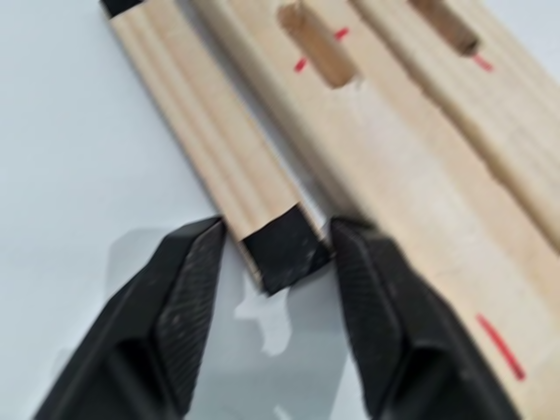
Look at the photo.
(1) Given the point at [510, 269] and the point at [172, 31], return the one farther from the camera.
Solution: The point at [172, 31].
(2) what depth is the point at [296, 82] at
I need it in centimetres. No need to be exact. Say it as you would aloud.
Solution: Ten centimetres.
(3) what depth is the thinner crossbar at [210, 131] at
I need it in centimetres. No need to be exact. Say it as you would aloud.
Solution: Ten centimetres.
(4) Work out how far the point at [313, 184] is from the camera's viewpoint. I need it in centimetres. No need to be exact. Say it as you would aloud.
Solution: Eleven centimetres.
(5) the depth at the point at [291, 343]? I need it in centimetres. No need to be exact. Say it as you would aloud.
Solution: Nine centimetres.
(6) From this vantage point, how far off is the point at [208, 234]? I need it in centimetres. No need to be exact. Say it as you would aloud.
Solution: Eight centimetres.
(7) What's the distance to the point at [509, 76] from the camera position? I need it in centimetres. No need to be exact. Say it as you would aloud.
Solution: Ten centimetres.
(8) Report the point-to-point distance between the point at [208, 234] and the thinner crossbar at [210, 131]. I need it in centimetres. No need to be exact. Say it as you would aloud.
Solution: Five centimetres.
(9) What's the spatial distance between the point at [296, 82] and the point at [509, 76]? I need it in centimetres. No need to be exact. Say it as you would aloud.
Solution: Eight centimetres.
